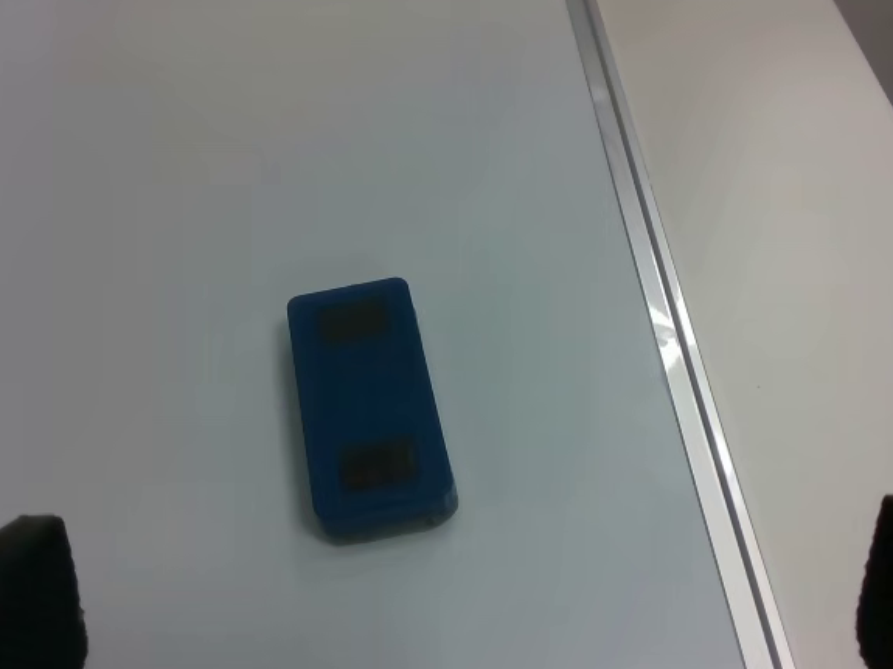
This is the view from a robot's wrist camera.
1. How far away along the pointing direction is the eraser near <370, 409> from the gripper fingertips in cm? A rough figure will do. Digits only.
25
2. If the gripper were to line up with the eraser near <370, 409>, would it shift left or right?
left
